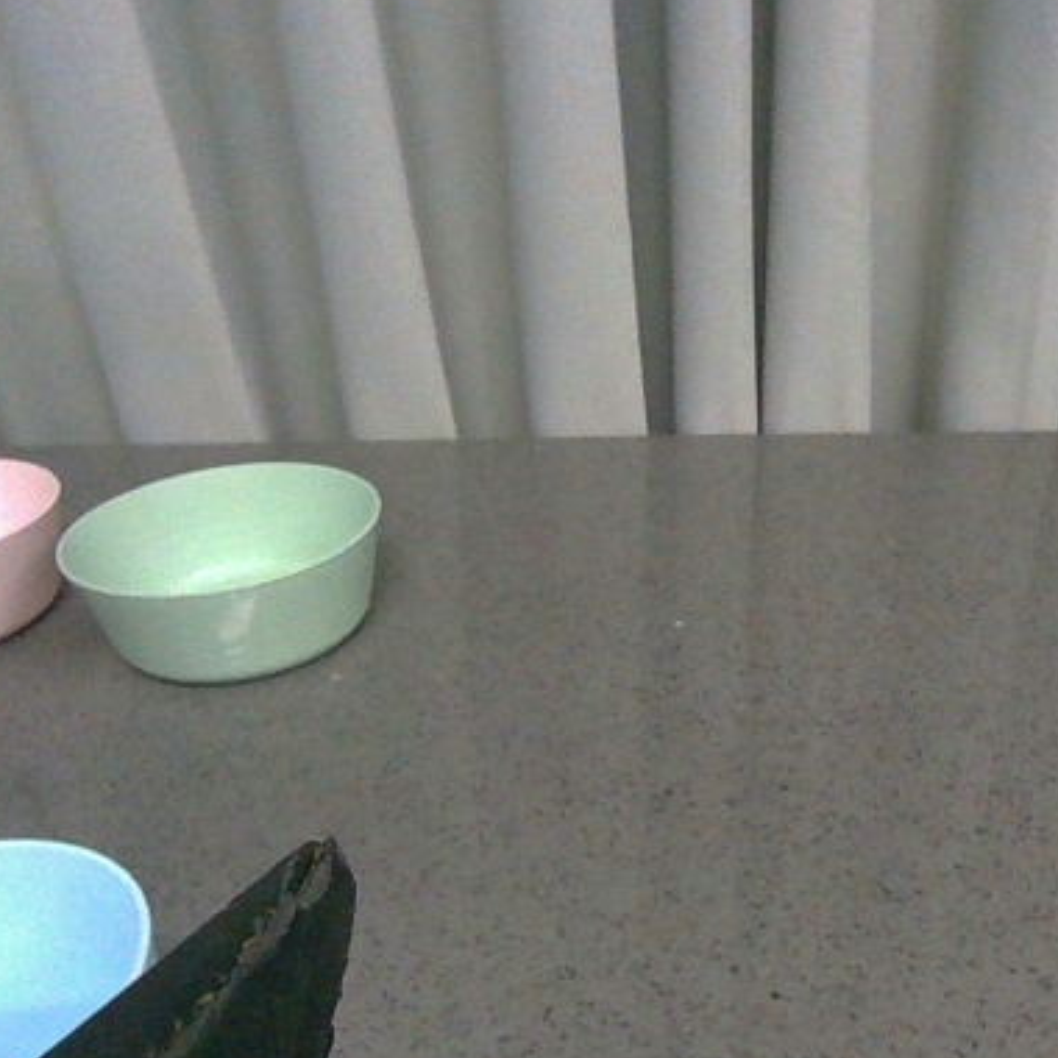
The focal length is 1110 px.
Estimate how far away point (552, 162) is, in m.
0.554
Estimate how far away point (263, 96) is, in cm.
55.3
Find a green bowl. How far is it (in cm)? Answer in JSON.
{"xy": [171, 599], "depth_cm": 37.1}
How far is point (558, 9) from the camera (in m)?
0.514
